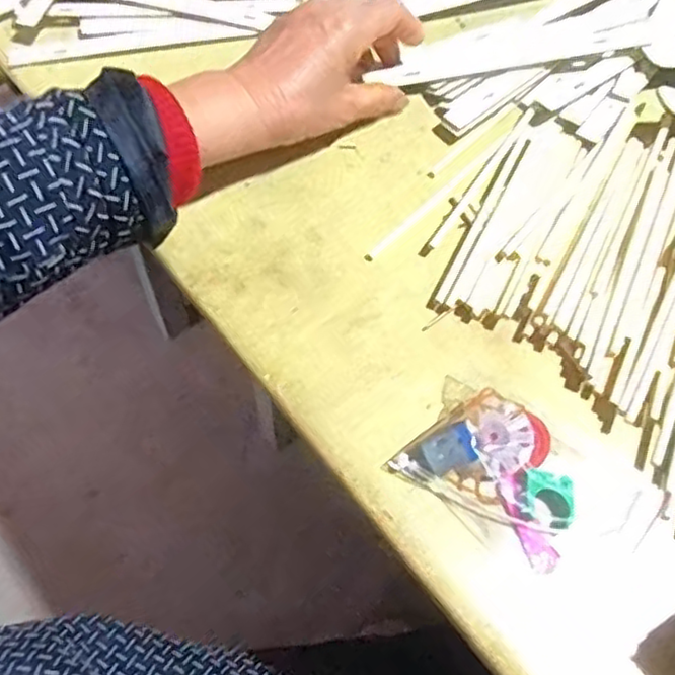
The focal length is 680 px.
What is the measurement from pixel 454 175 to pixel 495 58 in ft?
0.346

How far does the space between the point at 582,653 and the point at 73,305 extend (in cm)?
108.1

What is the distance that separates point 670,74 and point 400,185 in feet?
0.675

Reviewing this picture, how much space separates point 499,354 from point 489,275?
0.155 feet

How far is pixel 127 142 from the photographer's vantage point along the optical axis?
1.127 ft

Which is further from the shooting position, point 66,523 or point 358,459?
point 66,523

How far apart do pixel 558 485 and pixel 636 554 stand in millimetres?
50

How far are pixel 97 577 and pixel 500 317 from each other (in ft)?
2.857

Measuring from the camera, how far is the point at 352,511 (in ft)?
3.388

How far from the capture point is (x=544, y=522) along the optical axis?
0.340 meters

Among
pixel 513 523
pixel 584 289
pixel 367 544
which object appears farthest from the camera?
pixel 367 544

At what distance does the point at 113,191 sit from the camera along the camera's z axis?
345mm

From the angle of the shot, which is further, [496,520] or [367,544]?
[367,544]

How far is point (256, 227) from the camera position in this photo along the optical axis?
418mm

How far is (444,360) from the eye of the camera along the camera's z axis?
38.3 centimetres

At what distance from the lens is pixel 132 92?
0.348 m

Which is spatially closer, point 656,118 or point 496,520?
point 496,520

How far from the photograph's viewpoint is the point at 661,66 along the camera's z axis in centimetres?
47.7

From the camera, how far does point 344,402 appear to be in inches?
14.40

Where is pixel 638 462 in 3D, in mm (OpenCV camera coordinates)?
(155, 65, 360)

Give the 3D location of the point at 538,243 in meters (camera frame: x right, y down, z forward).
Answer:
(0.118, -0.055, 0.407)

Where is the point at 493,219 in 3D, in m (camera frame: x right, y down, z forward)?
(0.094, -0.071, 0.419)

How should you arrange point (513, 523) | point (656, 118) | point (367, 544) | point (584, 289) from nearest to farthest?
point (513, 523)
point (584, 289)
point (656, 118)
point (367, 544)
